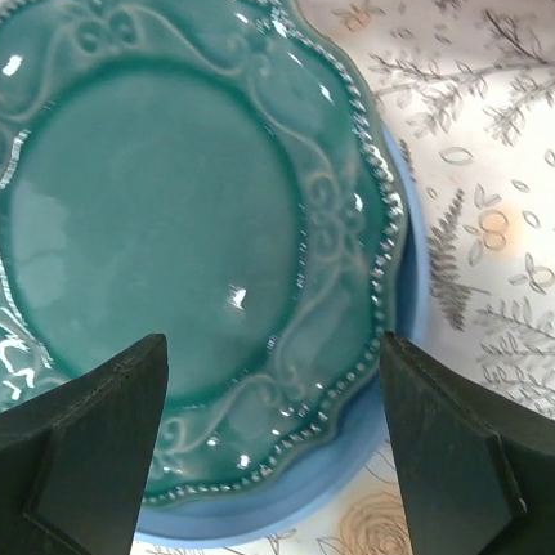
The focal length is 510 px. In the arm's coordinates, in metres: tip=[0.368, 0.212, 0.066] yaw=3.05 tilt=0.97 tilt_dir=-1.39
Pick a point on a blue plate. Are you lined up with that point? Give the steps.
Blue plate: pixel (258, 514)
Where the gripper would land if lowered straight down: (304, 340)
Error right in the picture ≈ -0.016 m
Error up in the picture ≈ -0.062 m
Picture right, in the arm's axes = (cos(yaw), sin(yaw)) = (cos(3.05), sin(3.05)) = (-0.996, 0.091)
Picture up, in the arm's axes = (-sin(yaw), cos(yaw)) = (-0.091, -0.996)
Move = error right × picture right + error up × picture up = -0.016 × (-0.996, 0.091) + (-0.062) × (-0.091, -0.996) = (0.022, 0.060) m
Goal = tip + move = (0.368, 0.212) + (0.022, 0.060) = (0.390, 0.272) m
Distance to move = √(0.022² + 0.060²) = 0.064 m
Lined up (within 0.02 m)? 0.064 ≥ 0.02, so no
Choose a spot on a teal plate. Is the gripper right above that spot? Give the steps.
Teal plate: pixel (152, 156)
Where the gripper would land if lowered straight down: (304, 340)
Error right in the picture ≈ -0.061 m
Error up in the picture ≈ 0.070 m
Picture right, in the arm's axes = (cos(yaw), sin(yaw)) = (cos(3.05), sin(3.05)) = (-0.996, 0.091)
Picture up, in the arm's axes = (-sin(yaw), cos(yaw)) = (-0.091, -0.996)
Move = error right × picture right + error up × picture up = -0.061 × (-0.996, 0.091) + 0.070 × (-0.091, -0.996) = (0.054, -0.075) m
Goal = tip + move = (0.368, 0.212) + (0.054, -0.075) = (0.422, 0.137) m
Distance to move = √(0.054² + (-0.075)²) = 0.092 m
Lined up (within 0.02 m)? 0.092 ≥ 0.02, so no
